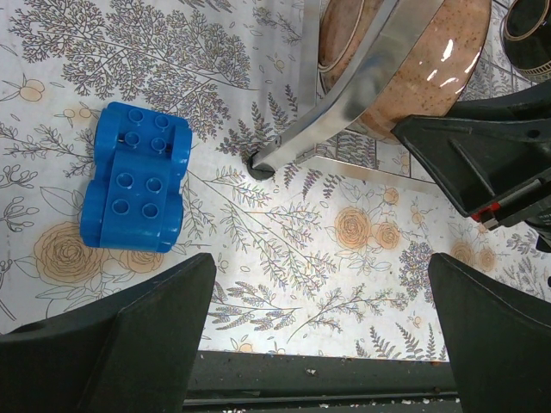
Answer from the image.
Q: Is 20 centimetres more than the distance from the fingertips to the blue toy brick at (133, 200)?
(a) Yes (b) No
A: a
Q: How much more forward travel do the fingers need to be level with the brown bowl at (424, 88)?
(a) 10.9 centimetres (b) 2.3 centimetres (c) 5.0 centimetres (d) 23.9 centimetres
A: a
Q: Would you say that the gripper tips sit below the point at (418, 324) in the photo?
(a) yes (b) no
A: b
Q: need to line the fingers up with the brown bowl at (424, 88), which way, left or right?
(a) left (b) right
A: b
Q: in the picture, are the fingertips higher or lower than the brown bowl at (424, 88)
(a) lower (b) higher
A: a
